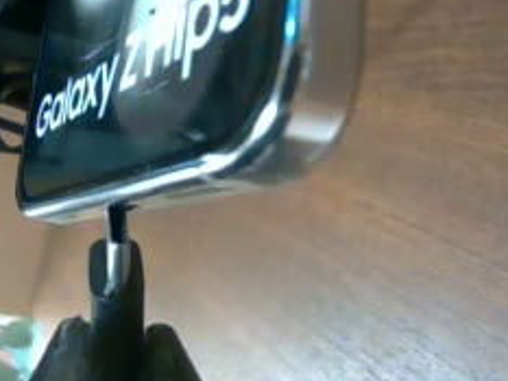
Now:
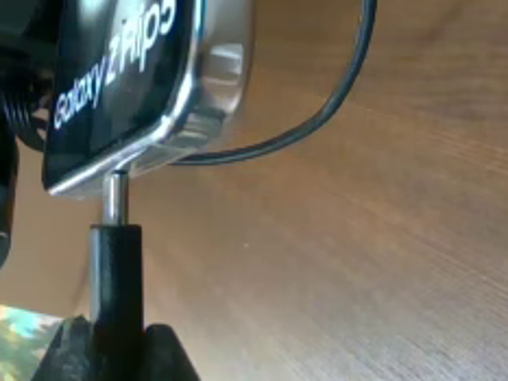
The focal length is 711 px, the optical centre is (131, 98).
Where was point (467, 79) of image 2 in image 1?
[430, 50]
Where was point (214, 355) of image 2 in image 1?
hidden
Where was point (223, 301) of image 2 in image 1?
[186, 290]
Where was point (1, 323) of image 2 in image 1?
out of view
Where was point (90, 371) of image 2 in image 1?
on the gripper
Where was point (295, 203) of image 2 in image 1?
hidden
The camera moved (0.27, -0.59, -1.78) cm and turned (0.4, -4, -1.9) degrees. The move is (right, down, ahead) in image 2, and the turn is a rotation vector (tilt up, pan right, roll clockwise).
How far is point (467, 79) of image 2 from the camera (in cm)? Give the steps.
In image 1: (430, 50)
Lens distortion: small
Corrected for the turn = (430, 50) rotated by (-0.4, 4, 1.9) degrees = (492, 65)
Parallax in x = 492 - 467 = 25 px
Pixels from centre = 492 - 131 = 361 px
Depth = (focal length * move right - pixels from centre * move ahead) / parallax = (711 * 0.27 - 361 * (-1.78)) / 25 = (191.97 - (-642.58)) / 25 = 834.55 / 25 = 33.4 cm
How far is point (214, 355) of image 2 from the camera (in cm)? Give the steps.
In image 1: hidden, so can't triangulate
Estimated depth ~ 52.7 cm
